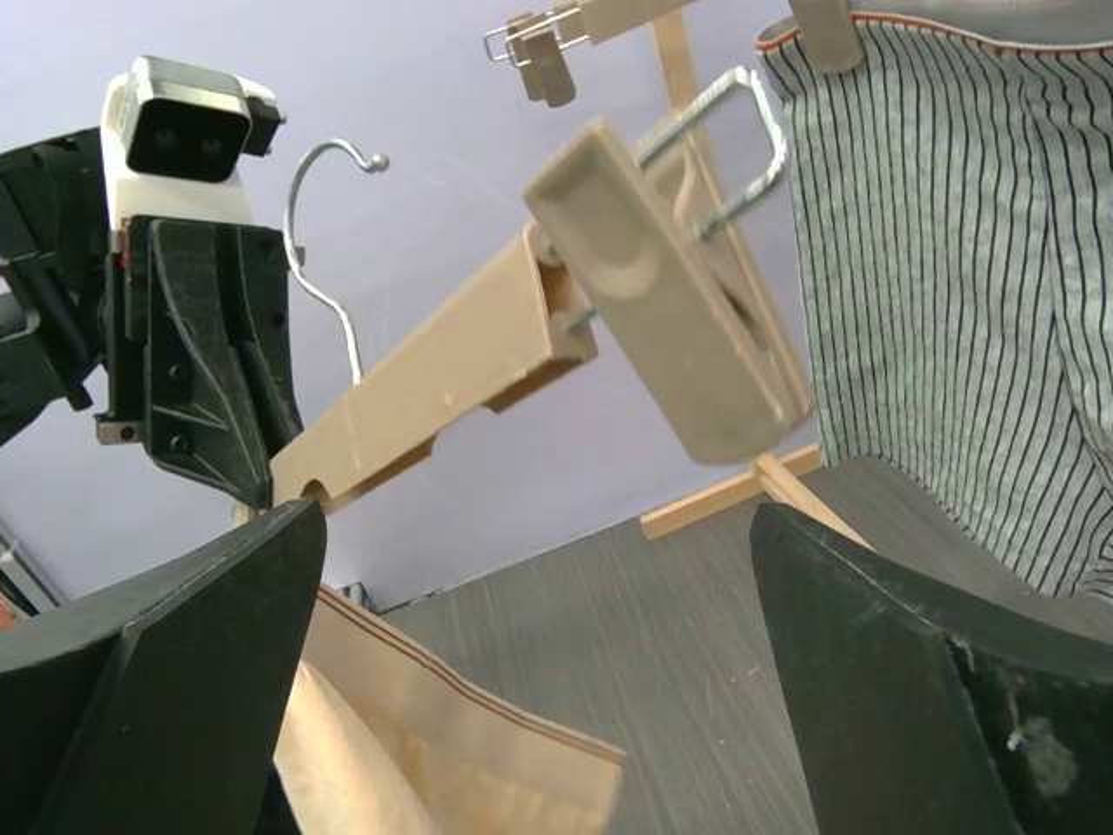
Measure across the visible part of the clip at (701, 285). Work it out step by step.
Actual size ≈ 5.0 cm
Edges: (645, 148), (768, 449)
Size in the image = √((768 - 645)² + (449 - 148)²) = 325 px
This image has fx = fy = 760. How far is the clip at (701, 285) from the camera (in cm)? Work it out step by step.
Distance from the camera = focal length · actual size / size in the image = 760 · 5.0 / 325 = 11.7 cm
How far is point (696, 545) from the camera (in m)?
0.73
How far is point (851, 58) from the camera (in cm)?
28.9
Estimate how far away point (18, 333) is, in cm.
35.9
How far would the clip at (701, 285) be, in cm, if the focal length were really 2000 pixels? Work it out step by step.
Distance from the camera = focal length · actual size / size in the image = 2000 · 5.0 / 325 = 30.8 cm
